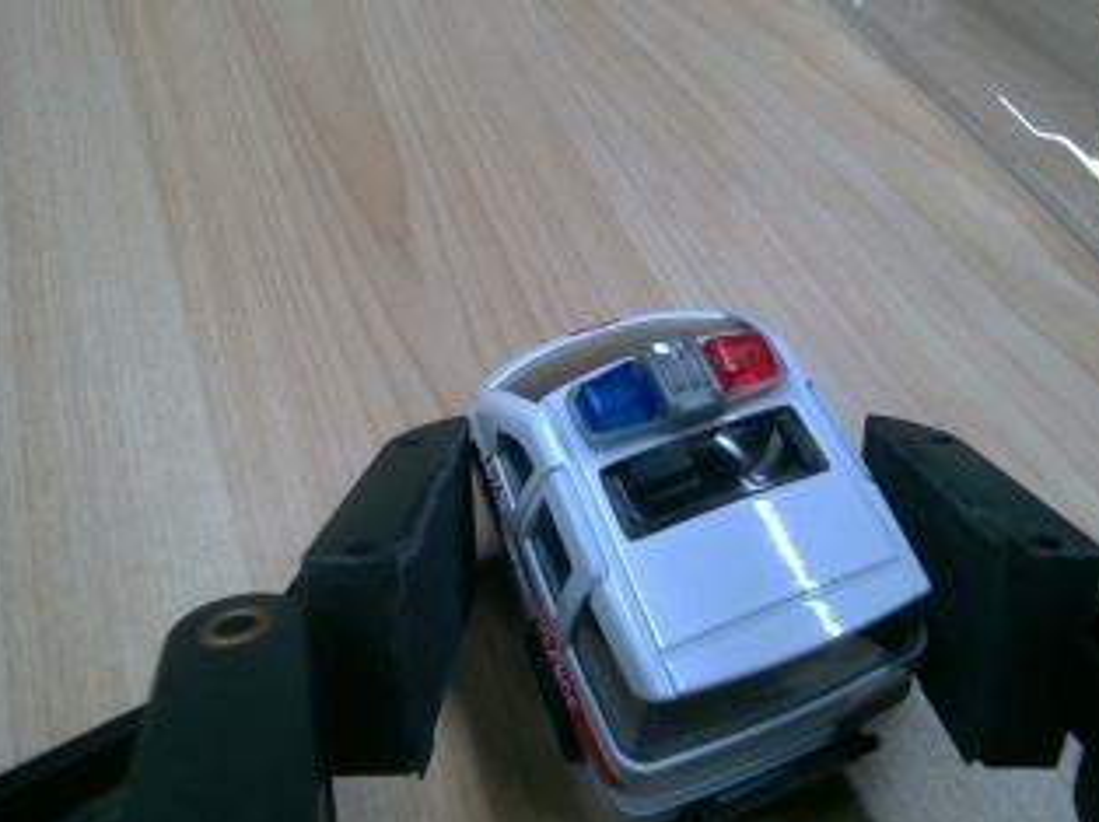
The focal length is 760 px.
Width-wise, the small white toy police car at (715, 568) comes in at 38 millimeters.
